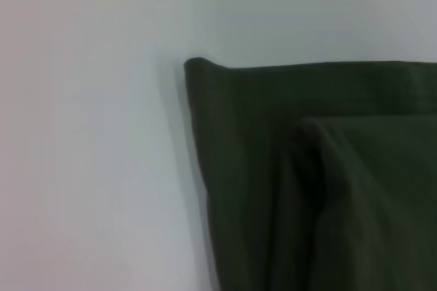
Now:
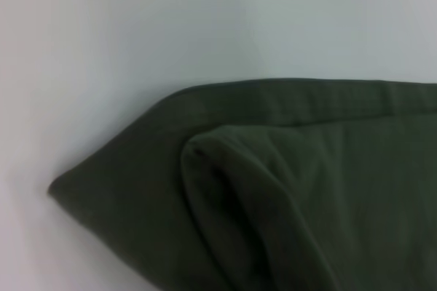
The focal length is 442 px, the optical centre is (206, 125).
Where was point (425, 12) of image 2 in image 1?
out of view
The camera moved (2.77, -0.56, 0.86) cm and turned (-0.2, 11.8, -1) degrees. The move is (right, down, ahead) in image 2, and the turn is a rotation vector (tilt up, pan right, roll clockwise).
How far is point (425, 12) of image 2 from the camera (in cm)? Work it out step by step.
Match in image 1: out of view, so can't triangulate
Estimated depth ≈ 41.7 cm
